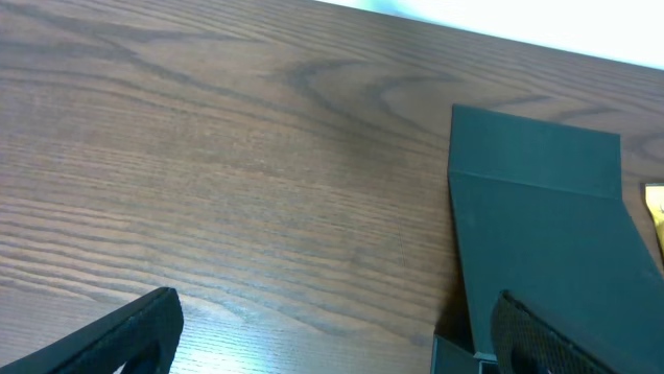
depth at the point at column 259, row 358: 30.9 centimetres
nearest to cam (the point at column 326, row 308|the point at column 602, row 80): the point at column 326, row 308
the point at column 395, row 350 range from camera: 32.0 centimetres
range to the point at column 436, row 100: 37.5 centimetres
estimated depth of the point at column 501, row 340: 8.9 centimetres
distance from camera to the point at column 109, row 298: 30.7 centimetres
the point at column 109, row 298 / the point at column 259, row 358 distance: 14.8 centimetres
